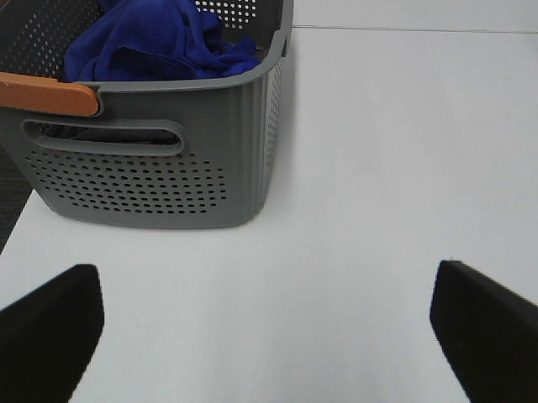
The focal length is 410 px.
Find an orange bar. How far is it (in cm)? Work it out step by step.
Position in the image: (46, 94)
Edge pixels: (46, 113), (51, 78)
Size in pixels = sqrt((51 - 46)^2 + (113 - 78)^2) = 35 px
True size: about 2.5 cm
Depth = focal length * true size / size in pixels = 410 * 2.5 / 35 = 29.3 cm
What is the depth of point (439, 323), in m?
0.118
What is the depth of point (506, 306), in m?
0.091
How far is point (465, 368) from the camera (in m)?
0.105
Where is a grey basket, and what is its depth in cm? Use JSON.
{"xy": [168, 176], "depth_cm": 35.3}
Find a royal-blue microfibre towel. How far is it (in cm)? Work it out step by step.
Position in the image: (151, 42)
Edge pixels: (73, 41), (248, 39)
Size in pixels = sqrt((248 - 73)^2 + (41 - 39)^2) = 175 px
True size: about 22.1 cm
Depth = focal length * true size / size in pixels = 410 * 22.1 / 175 = 51.8 cm
